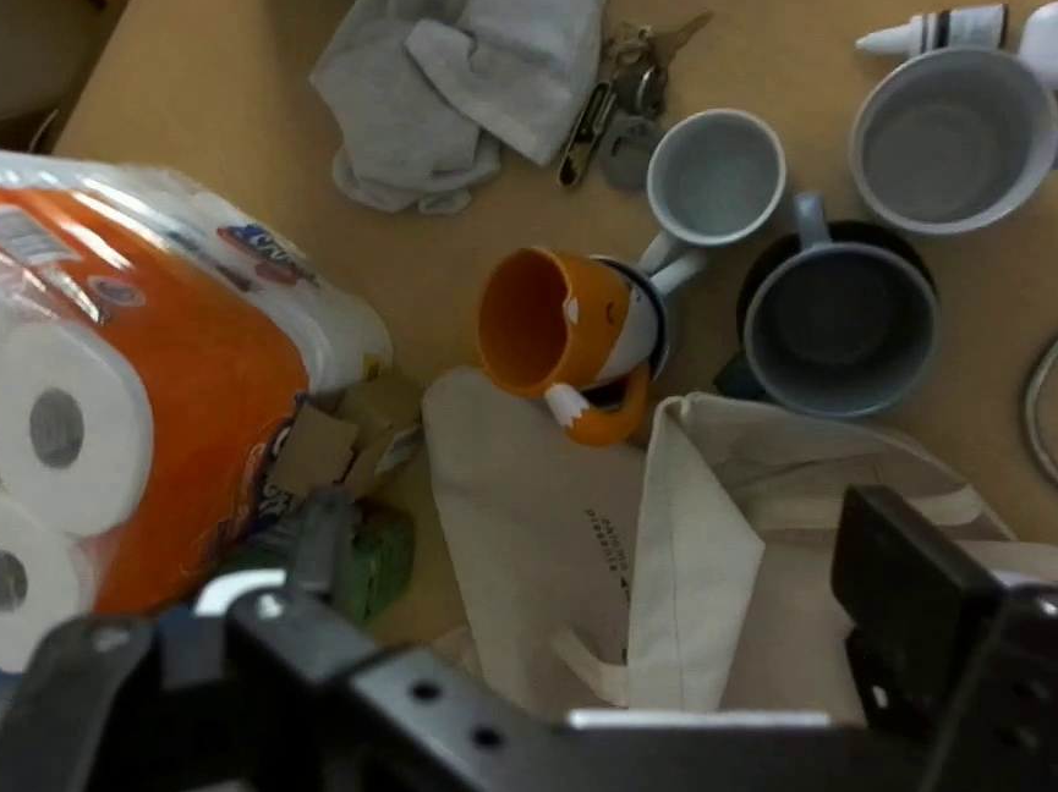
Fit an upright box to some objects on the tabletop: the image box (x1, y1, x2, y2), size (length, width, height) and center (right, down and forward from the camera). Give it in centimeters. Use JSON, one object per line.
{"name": "orange fox mug", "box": [478, 248, 706, 446], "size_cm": [10.9, 10.6, 16.8], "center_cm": [3.6, -4.7, 57.5]}

